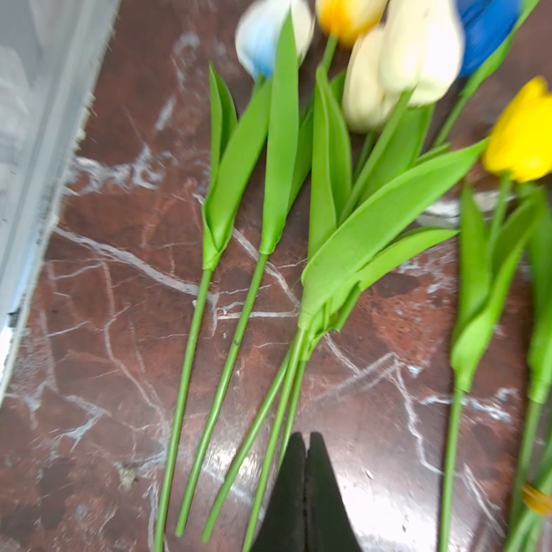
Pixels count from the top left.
* **approach-axis distance from the jaw tips to the yellow tulip at (534, 127) (millimetres):** 104
* **the green stem at (206, 273) forward separation from the gripper tips along the tool axis (millimetres):** 100
* **horizontal and vertical gripper correction for the yellow tulip at (534, 127) (millimetres; positive means right and down):** 114, -80
* **side offset from the jaws to the green stem at (206, 273) (millimetres; count right as positive):** -57
